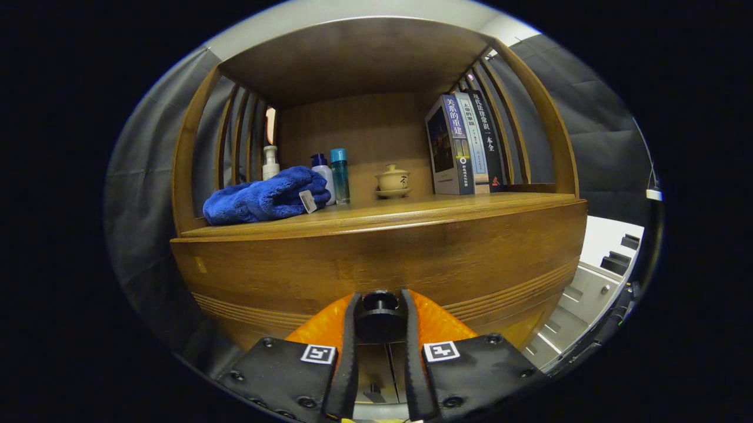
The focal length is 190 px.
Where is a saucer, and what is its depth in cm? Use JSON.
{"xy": [393, 192], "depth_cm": 43.1}
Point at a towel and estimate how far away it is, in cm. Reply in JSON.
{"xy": [262, 200], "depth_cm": 18.2}
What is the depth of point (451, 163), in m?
0.353
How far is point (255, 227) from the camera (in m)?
0.172
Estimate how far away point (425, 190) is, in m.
0.523
